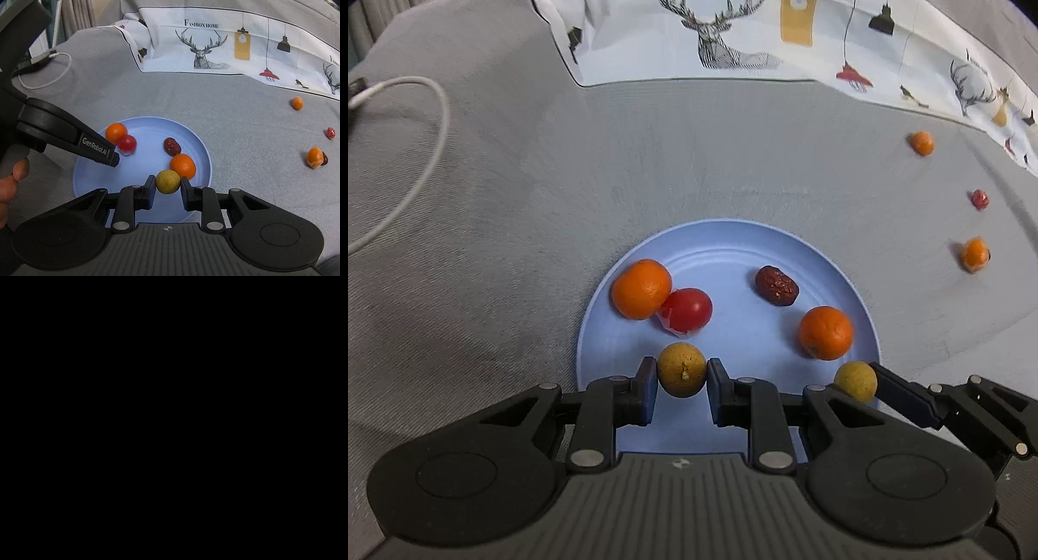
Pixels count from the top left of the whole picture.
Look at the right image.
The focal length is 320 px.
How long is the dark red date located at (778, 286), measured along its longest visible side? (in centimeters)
3.3 cm

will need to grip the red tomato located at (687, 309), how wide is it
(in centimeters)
2.8 cm

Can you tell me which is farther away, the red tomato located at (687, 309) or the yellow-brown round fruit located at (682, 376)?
the red tomato

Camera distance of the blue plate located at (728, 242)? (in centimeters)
22.8 cm

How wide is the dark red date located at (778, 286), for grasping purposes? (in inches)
0.9 in

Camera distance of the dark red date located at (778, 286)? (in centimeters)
21.3 cm

